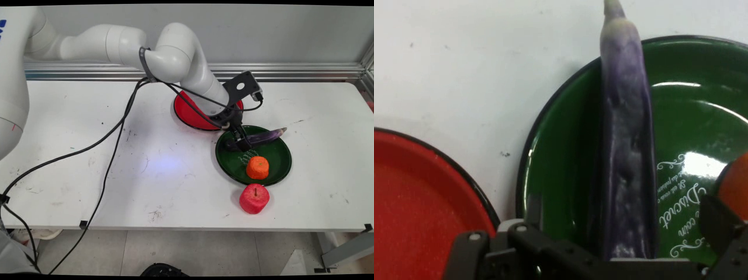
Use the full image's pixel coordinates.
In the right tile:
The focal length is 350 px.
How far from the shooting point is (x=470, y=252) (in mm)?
111

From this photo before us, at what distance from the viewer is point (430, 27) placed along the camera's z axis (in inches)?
11.79

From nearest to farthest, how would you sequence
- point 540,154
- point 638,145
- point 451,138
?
point 638,145 < point 540,154 < point 451,138

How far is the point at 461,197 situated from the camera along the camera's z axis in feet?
0.750

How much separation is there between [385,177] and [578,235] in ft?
0.471

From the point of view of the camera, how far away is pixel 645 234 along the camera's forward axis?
177mm

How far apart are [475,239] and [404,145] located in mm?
141

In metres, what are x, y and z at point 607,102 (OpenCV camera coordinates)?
(0.025, -0.020, 0.192)

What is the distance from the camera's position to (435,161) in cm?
23.0

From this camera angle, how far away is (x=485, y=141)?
26.6 centimetres

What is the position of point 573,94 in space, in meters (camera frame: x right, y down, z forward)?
(0.008, -0.030, 0.233)

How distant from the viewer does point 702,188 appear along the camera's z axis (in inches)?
9.26

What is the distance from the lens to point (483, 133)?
268mm

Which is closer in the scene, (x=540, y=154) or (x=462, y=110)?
(x=540, y=154)

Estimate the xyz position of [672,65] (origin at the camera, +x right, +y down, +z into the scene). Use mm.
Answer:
(76, -51, 244)

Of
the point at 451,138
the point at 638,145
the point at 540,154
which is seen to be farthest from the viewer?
the point at 451,138

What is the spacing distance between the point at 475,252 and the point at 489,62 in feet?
0.664

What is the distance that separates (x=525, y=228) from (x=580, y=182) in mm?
112

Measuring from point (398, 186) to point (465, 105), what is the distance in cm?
7.6

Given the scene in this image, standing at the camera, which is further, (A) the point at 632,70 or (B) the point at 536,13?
(B) the point at 536,13

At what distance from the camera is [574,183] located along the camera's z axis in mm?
239

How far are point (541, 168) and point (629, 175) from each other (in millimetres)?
67
